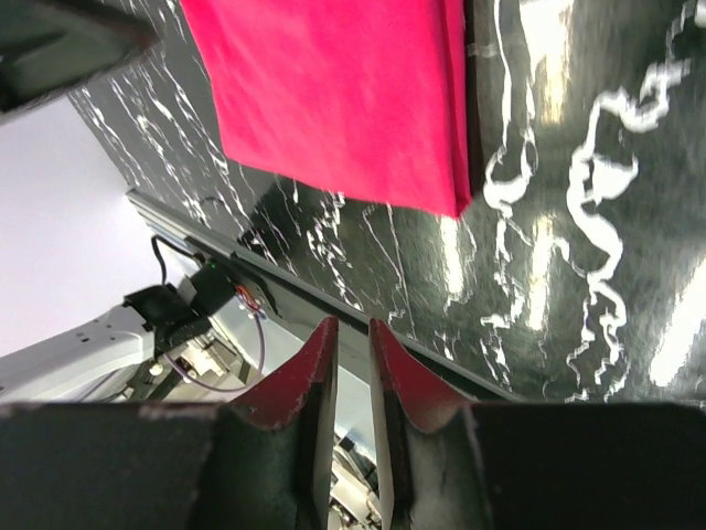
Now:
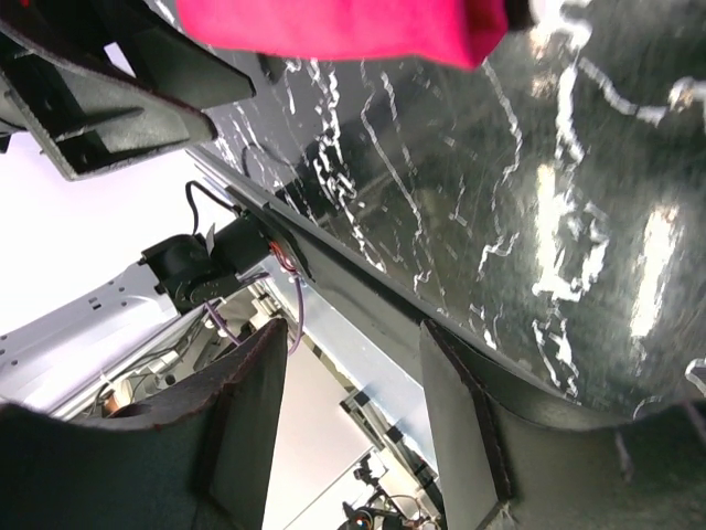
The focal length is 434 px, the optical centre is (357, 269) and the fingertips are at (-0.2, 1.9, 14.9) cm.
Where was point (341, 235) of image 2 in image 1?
[321, 283]
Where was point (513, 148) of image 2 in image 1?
[471, 250]
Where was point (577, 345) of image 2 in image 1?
[508, 353]
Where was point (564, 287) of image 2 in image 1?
[500, 321]
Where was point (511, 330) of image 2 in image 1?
[465, 347]
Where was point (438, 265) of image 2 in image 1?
[412, 307]
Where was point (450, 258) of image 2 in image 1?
[423, 303]
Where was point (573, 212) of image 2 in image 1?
[505, 283]
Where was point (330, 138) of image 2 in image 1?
[329, 223]
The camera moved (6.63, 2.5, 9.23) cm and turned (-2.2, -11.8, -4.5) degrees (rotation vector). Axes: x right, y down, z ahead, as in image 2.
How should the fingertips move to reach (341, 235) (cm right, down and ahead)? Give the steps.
Match in image 1: (321, 283)
Lens distortion: small
Without the rotation = (321, 283) rotated by (2.2, 11.8, 4.5) degrees = (410, 267)
Disparity in x = 410 − 341 = 69 px
Pixels from centre = 410 − 357 = 53 px
Depth = (focal length × move right − pixels from centre × move ahead) ÷ disparity = (434 × 6.63 − 53 × 9.23) ÷ 69 = (2877.42 − 489.19) ÷ 69 = 2388.23 ÷ 69 = 34.6 cm
Right of the camera = (x − centre x) × depth ÷ focal length = (341 − 357) × 34.6 ÷ 434 = -1.3 cm
Down from the camera = (y − centre y) × depth ÷ focal length = (235 − 269) × 34.6 ÷ 434 = -2.7 cm
From the fingertips = (right, down, depth) − fingertips = (-1.3, -2.7, 34.6) − (-0.2, 1.9, 14.9) = (-1.1, -4.6, 19.7) cm
Between the fingers? no
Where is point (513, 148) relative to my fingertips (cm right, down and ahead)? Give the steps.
Match in image 1: (471, 250)
Lens distortion: small
Without the rotation = (471, 250) rotated by (2.2, 11.8, 4.5) degrees = (576, 244)
Disparity in y = 244 − 148 = 96 px
Pixels from centre = 244 − 269 = -25 px
Depth = (focal length × move down − pixels from centre × move ahead) ÷ disparity = (434 × 2.5 − (-25) × 9.23) ÷ 96 = (1085 − (-230.75)) ÷ 96 = 1315.75 ÷ 96 = 13.7 cm
Right of the camera = (x − centre x) × depth ÷ focal length = (513 − 357) × 13.7 ÷ 434 = 4.9 cm
Down from the camera = (y − centre y) × depth ÷ focal length = (148 − 269) × 13.7 ÷ 434 = -3.8 cm
From the fingertips = (right, down, depth) − fingertips = (4.9, -3.8, 13.7) − (-0.2, 1.9, 14.9) = (5.1, -5.7, -1.2) cm
Between the fingers? no
